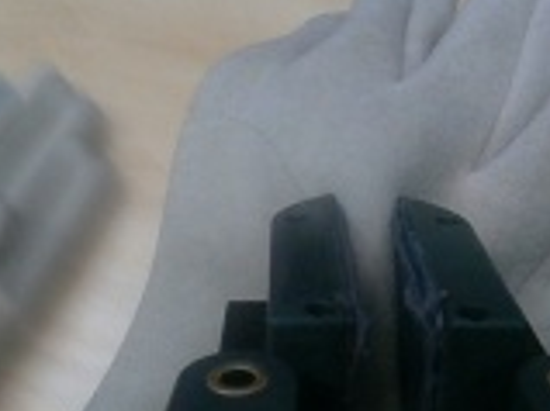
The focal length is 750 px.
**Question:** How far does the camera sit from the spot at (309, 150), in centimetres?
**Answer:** About 12.6 centimetres.

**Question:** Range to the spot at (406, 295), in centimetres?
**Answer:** About 9.3 centimetres.

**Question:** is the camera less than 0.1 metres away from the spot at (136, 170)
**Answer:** No.

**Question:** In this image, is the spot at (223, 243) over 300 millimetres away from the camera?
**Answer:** No.

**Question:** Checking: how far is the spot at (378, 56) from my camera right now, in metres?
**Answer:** About 0.141 metres.

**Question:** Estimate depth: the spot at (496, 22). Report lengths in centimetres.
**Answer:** About 14.4 centimetres.

